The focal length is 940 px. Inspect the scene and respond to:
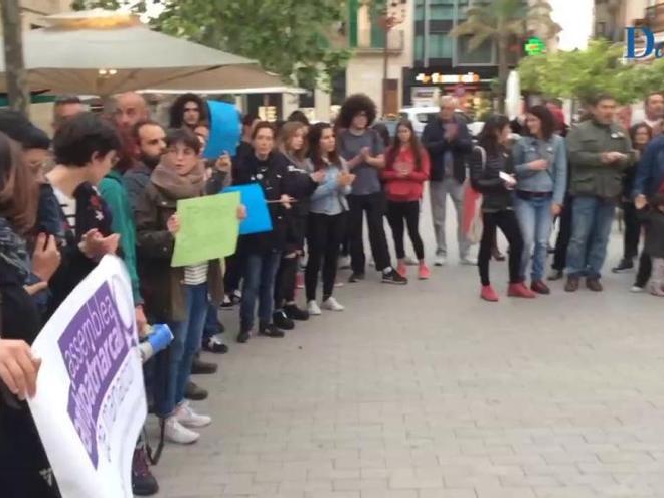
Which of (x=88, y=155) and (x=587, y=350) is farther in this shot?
(x=587, y=350)

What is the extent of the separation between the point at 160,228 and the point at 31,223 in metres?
2.48

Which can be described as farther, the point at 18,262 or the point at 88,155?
the point at 88,155

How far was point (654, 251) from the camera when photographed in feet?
30.0

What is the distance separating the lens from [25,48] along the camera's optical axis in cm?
710

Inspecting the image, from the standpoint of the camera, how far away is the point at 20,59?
17.9 feet

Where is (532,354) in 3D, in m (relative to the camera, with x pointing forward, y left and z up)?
(7.15, -1.51, -0.80)

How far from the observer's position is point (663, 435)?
5328 mm

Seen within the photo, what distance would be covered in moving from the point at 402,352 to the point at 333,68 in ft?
32.4

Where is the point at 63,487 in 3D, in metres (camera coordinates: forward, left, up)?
(2.35, 0.67, -0.60)

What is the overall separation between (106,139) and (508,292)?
6.13 meters

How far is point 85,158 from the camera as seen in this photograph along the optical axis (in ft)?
13.0

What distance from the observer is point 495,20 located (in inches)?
2256

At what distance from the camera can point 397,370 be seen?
677 cm

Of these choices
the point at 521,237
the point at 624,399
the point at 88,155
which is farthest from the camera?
the point at 521,237

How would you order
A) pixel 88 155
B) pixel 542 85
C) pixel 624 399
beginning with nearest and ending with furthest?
pixel 88 155 < pixel 624 399 < pixel 542 85

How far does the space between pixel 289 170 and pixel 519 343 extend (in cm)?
231

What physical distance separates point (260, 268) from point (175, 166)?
2.39 metres

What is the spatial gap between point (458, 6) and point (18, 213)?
61.1 meters

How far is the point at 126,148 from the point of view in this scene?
489 cm

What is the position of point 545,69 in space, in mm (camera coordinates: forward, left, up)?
(27475, -6190, 5187)

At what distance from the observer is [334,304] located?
882cm
